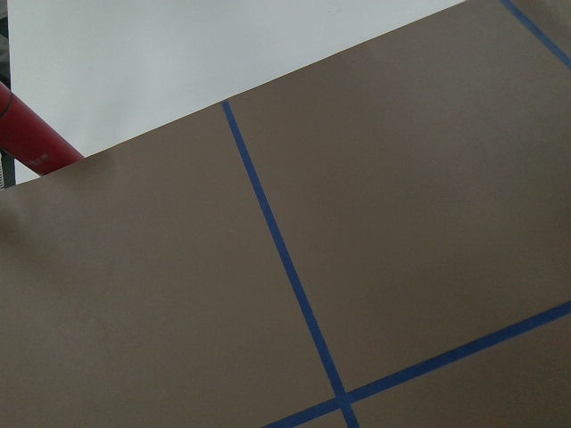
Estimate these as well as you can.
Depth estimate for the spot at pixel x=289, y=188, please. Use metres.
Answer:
0.486 metres
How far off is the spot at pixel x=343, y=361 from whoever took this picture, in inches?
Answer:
15.5 inches
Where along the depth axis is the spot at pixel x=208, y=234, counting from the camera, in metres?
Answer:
0.478 metres
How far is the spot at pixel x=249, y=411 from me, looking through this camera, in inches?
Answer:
15.3 inches
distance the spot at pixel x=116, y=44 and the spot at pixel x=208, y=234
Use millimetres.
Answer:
551 millimetres
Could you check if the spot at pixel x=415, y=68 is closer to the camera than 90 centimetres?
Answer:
Yes
